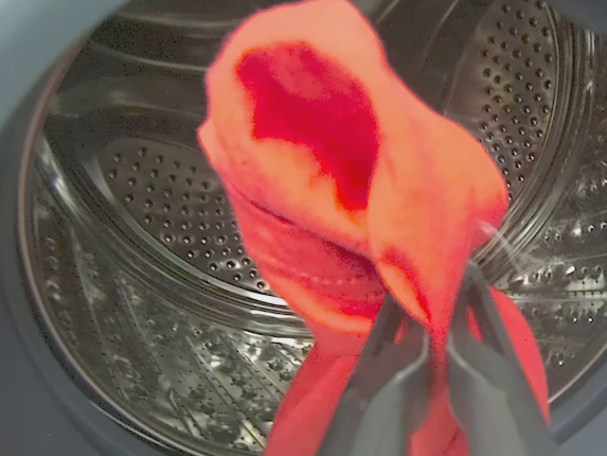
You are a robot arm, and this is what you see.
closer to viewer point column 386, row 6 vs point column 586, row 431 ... Point column 586, row 431
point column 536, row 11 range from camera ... 0.500 metres
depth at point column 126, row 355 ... 0.507 metres
